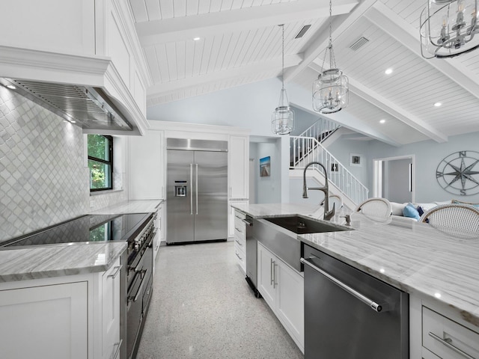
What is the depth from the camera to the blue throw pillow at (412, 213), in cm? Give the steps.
Opposite edges: (402, 211), (420, 216)
Actual size across the line of sight ≈ 31.1 cm
Apparent size = √((420 - 402)² + (216 - 211)²) = 19 px
Focal length ≈ 210 px
Depth = focal length · actual size / apparent size = 210 · 31.1 / 19 = 343.7 cm
